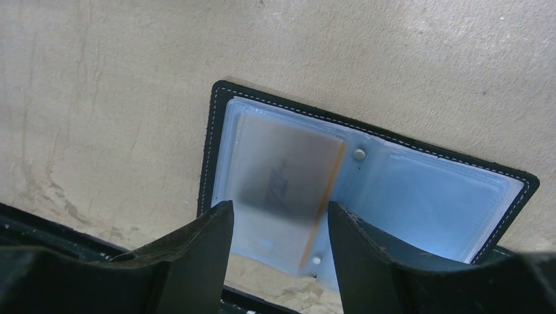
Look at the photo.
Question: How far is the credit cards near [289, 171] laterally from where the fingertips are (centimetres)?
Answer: right: 0.5 cm

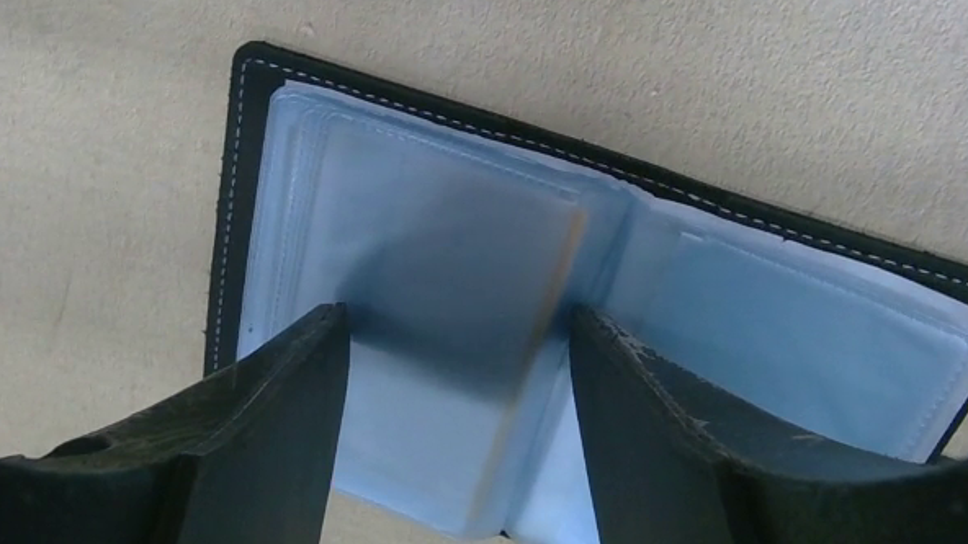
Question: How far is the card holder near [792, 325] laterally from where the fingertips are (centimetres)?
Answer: right: 6.2 cm

